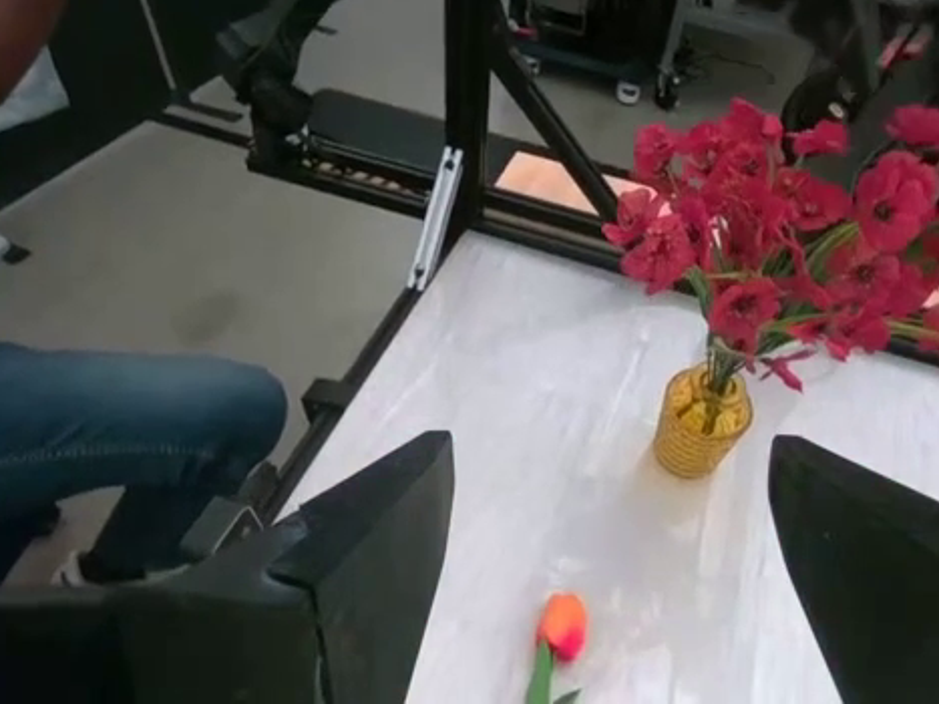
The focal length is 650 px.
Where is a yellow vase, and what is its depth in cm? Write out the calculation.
Pixel: (694, 443)
Opposite edges: (662, 413), (742, 433)
Size in the image = sqrt((742 - 662)**2 + (433 - 413)**2) = 82 px
Physical size ~ 6.5 cm
Depth = focal length * physical size / size in the image = 650 * 6.5 / 82 = 51.5 cm
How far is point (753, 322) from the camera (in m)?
0.311
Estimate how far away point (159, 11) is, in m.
2.190
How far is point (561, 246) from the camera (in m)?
0.740
